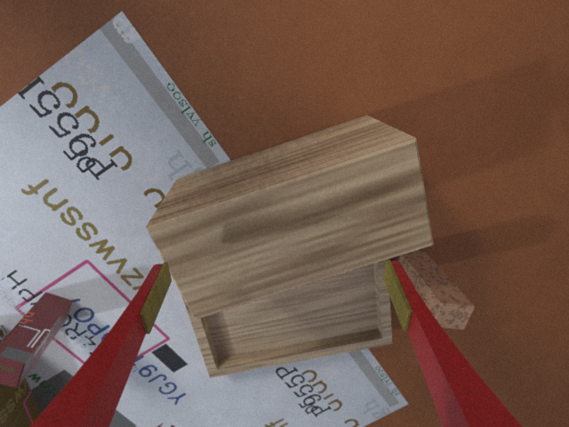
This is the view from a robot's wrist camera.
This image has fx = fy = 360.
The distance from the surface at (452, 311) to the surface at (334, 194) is 10.2 centimetres.
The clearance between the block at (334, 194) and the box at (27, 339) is 10.2 centimetres.
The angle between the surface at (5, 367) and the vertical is 90 degrees.
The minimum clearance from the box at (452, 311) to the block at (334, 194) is 4.3 centimetres.
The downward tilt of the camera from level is 67 degrees.
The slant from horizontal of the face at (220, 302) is 0 degrees.
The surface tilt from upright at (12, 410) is 0 degrees.
